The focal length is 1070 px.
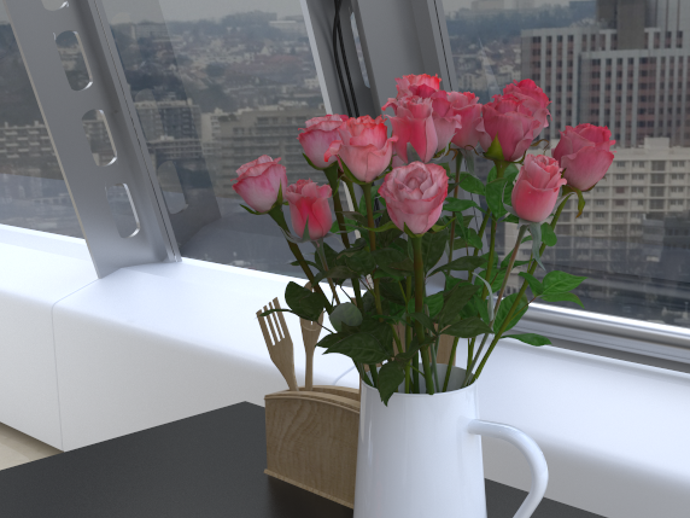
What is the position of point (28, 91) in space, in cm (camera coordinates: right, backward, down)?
(-134, -456, -71)

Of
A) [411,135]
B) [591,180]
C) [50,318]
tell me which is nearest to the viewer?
[411,135]

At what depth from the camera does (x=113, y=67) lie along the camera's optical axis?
4.00 m

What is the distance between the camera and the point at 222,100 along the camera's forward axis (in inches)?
143

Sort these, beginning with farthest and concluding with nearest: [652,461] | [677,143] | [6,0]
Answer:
1. [6,0]
2. [677,143]
3. [652,461]

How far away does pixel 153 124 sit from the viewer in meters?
3.98

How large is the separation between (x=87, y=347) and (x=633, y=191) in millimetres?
2099

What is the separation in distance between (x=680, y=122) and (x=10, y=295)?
280 cm

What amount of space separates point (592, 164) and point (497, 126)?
101 millimetres

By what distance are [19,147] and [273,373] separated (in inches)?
91.2

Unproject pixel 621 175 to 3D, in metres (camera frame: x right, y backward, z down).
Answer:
(0.67, -2.61, -0.20)

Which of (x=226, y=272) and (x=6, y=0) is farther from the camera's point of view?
(x=226, y=272)

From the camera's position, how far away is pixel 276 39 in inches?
130

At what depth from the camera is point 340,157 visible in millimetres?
960

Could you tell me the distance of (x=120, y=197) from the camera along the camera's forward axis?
4.39 meters

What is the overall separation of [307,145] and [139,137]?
10.1 feet

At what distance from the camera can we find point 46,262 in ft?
14.7

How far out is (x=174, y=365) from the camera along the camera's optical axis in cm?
345

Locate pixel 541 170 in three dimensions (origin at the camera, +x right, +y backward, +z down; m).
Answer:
(0.17, -0.94, -0.08)

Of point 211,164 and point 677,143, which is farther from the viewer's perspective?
point 211,164

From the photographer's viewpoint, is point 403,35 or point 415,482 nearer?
point 415,482

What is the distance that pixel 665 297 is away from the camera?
8.75 feet

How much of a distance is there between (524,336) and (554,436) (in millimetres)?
1378
